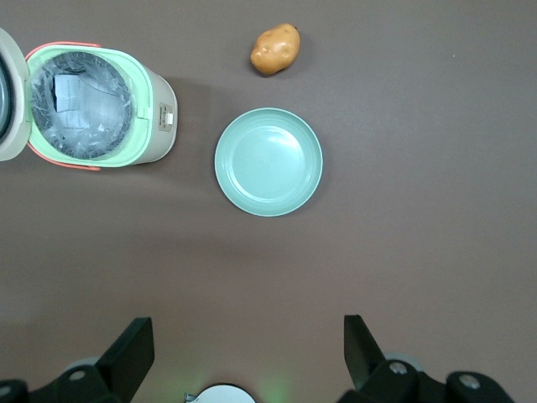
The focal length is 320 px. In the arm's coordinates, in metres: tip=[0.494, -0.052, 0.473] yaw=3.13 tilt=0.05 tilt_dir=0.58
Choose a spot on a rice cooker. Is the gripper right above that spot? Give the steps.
Rice cooker: pixel (101, 108)
Going straight down, the gripper lands at: (278, 191)
Offset right in the image ~ -0.230 m
Offset up in the image ~ 0.138 m
Image right, in the arm's axes = (cos(yaw), sin(yaw)) = (cos(3.13), sin(3.13)) = (-1.000, 0.012)
Image up, in the arm's axes = (-sin(yaw), cos(yaw)) = (-0.012, -1.000)
Move = offset right * image right + offset up * image up = -0.230 * (-1.000, 0.012) + 0.138 * (-0.012, -1.000) = (0.228, -0.141) m
Target = tip + move = (0.494, -0.052) + (0.228, -0.141) = (0.722, -0.193) m
Length of the move = sqrt(0.228**2 + (-0.141)**2) = 0.268 m
Lined up (within 0.02 m)? 0.268 >= 0.02, so no
